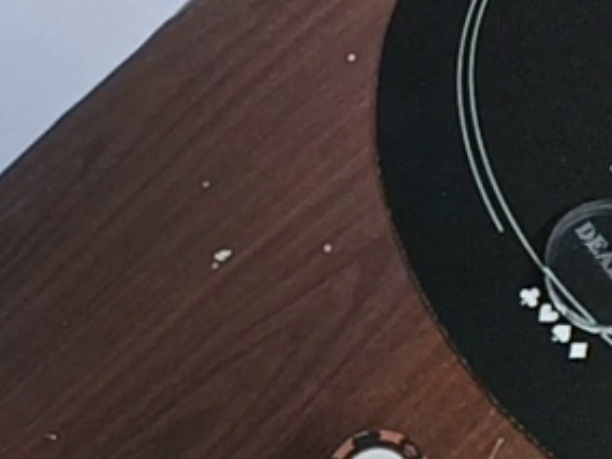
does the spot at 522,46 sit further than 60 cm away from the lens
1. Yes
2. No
2
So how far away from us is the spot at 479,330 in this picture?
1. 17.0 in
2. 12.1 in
2
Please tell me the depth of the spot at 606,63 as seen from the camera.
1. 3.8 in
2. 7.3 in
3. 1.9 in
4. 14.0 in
4
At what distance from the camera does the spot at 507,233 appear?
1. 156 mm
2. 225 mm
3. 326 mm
3
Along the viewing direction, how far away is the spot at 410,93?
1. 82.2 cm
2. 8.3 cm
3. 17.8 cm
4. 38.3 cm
4
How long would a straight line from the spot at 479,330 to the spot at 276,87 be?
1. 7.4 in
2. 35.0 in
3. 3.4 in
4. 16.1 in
1
